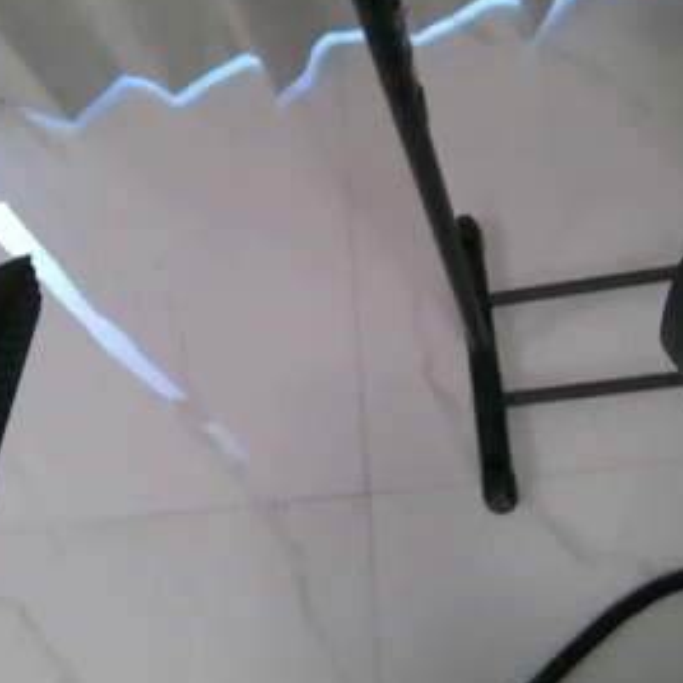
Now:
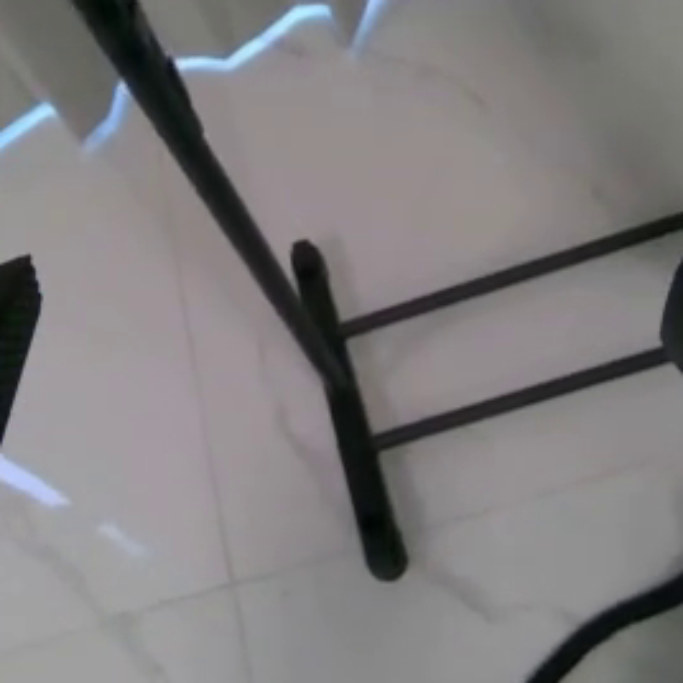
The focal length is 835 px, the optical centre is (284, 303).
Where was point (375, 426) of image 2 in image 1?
[507, 385]
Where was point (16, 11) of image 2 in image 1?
out of view
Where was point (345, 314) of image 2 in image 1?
[494, 286]
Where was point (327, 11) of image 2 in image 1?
[516, 2]
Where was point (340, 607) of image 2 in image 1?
[455, 527]
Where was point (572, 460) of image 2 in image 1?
[674, 442]
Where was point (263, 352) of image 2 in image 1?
[416, 306]
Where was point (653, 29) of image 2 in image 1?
out of view
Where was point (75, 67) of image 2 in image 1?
[284, 26]
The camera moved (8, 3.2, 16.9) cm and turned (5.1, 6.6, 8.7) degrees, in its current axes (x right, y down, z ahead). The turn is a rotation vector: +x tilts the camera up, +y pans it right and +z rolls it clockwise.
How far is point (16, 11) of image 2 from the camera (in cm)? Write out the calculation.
Match in image 1: out of view, so can't triangulate
Estimated depth ≈ 107.2 cm
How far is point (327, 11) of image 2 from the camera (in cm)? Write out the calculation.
Match in image 1: (516, 2)
Lens distortion: small
Without the rotation = (516, 2) rotated by (-5.1, -6.6, -8.7) degrees = (371, 66)
Shift in y = 66 - 11 = 55 px
Pixels from centre = 66 - 303 = -237 px
Depth = (focal length × move down - pixels from centre × move ahead) / shift = (835 × 3.2 - (-237) × 16.9) / 55 = (2672 - (-4005.3)) / 55 = 6677.3 / 55 = 121.4 cm
